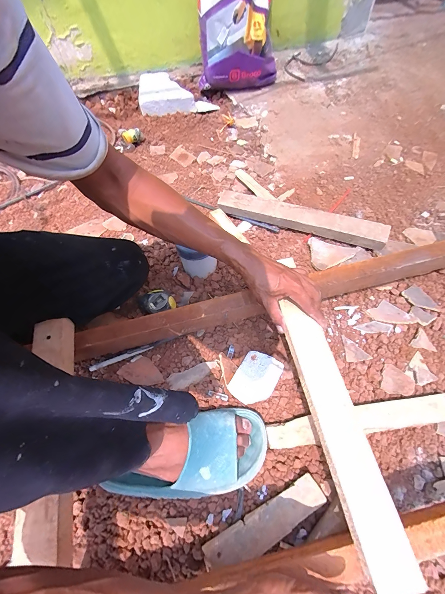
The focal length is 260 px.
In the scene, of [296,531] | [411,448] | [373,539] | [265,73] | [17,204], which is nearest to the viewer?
[373,539]

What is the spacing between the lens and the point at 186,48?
3.815 ft

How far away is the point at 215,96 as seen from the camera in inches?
45.37

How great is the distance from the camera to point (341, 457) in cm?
34.4

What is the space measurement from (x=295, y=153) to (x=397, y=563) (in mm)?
980

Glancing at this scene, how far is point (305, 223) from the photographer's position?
0.689 m

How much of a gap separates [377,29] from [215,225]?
1544 mm

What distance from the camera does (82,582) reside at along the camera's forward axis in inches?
9.35

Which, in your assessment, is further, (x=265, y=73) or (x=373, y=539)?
(x=265, y=73)

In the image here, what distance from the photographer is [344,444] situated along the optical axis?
1.154 feet

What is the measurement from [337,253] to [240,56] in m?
0.908

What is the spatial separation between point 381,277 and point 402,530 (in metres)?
0.398

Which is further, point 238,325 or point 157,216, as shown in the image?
point 238,325

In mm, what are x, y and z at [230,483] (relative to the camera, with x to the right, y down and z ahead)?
(13, 293, 407)

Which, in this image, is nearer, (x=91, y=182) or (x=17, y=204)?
(x=91, y=182)

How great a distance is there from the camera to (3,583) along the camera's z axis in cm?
21.9

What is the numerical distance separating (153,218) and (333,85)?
1.186 m

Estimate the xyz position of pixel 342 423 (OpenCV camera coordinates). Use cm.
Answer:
(16.8, 17.7, 36.5)

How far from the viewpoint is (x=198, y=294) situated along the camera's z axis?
651mm

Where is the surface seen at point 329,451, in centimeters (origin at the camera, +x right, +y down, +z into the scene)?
(14.4, 20.8, 35.0)

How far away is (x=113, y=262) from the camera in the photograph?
0.487 m

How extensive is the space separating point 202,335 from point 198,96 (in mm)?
1137

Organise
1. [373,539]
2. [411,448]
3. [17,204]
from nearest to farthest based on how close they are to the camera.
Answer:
[373,539] < [411,448] < [17,204]
